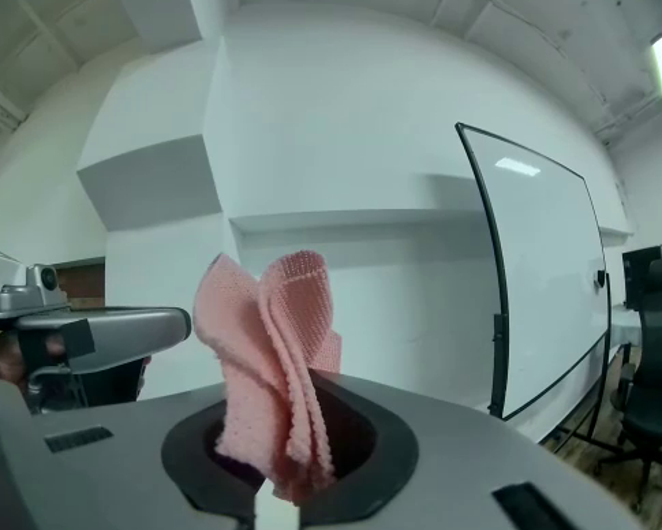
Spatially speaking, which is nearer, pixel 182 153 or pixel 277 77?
pixel 182 153

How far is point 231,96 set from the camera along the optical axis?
54.0cm

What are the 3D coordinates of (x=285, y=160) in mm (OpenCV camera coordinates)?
(-126, -305, 550)

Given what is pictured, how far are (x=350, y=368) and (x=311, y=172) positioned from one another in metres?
0.636

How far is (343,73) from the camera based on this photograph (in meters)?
0.664

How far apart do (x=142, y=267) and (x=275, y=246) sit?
399 millimetres

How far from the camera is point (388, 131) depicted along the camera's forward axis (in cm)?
64.4

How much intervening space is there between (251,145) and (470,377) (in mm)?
1213

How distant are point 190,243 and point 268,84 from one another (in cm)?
64.5

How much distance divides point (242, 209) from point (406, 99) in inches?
31.25

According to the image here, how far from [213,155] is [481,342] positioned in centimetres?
117.5

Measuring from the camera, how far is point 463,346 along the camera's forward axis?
0.763 m

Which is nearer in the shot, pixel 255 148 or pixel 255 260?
pixel 255 148

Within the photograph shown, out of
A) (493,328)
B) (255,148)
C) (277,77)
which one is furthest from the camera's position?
(493,328)

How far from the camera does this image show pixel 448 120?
72.8 centimetres

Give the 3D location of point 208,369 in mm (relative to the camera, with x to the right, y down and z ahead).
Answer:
(-293, 258, 417)

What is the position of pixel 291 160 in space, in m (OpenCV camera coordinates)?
(-0.110, -0.305, 0.554)

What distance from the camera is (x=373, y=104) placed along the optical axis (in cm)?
65.8

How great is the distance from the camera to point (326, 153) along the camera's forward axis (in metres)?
0.580

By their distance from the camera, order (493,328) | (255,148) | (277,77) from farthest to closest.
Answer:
1. (493,328)
2. (277,77)
3. (255,148)

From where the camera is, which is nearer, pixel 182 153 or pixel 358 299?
pixel 182 153

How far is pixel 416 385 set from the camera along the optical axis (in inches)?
27.79

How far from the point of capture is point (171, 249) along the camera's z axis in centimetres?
42.7
